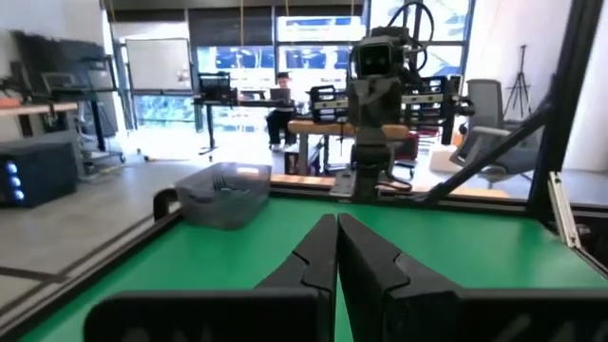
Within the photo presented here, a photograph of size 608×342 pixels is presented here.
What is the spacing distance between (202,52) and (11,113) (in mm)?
2446

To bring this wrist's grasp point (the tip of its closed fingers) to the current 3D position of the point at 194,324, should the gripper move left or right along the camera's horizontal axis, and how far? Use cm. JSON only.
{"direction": "left", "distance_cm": 2.3}

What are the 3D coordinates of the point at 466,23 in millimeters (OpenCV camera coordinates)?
(2127, -2006, 4059)

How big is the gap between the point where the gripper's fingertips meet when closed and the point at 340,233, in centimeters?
2.0

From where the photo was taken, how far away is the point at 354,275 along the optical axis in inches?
3.11

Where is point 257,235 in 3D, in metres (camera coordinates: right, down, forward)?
(-0.091, 0.113, 0.569)

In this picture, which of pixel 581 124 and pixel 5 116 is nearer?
pixel 5 116

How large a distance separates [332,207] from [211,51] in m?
4.406

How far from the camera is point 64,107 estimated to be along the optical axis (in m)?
3.117

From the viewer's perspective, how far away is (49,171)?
283.2 cm

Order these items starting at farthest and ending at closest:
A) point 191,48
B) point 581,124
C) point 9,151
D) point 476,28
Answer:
point 191,48, point 476,28, point 581,124, point 9,151

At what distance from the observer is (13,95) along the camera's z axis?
119.40 inches

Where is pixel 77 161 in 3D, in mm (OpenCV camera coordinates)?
(-2382, -133, 3158)

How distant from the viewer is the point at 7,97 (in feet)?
9.334

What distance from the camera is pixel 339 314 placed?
0.375 meters

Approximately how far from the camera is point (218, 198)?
1.870ft

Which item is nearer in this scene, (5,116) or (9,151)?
(9,151)

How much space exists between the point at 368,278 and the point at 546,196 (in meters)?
0.731

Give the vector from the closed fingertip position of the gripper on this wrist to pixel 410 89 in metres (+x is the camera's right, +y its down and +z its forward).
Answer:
(0.129, -0.132, 0.301)

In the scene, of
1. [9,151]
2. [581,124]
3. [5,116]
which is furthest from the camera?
[581,124]

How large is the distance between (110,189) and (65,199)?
388 millimetres

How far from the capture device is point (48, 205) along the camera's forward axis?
2.771 metres

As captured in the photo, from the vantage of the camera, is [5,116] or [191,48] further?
[191,48]

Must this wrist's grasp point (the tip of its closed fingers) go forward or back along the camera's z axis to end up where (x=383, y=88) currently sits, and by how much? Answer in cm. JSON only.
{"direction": "forward", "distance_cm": 27.9}

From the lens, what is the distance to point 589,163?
3.507m

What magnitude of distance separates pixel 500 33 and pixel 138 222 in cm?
475.1

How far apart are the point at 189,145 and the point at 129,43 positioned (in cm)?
174.9
